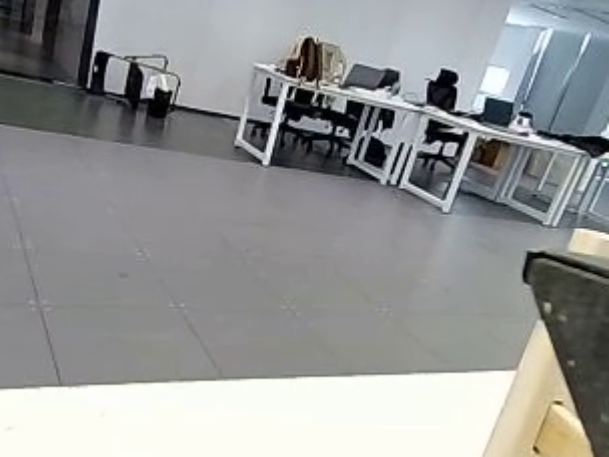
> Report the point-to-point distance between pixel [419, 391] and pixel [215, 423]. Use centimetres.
24.2 centimetres
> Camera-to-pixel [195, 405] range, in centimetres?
48.6 centimetres
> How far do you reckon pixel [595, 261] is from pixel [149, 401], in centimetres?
44.1 centimetres
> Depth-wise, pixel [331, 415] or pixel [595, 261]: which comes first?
pixel [595, 261]
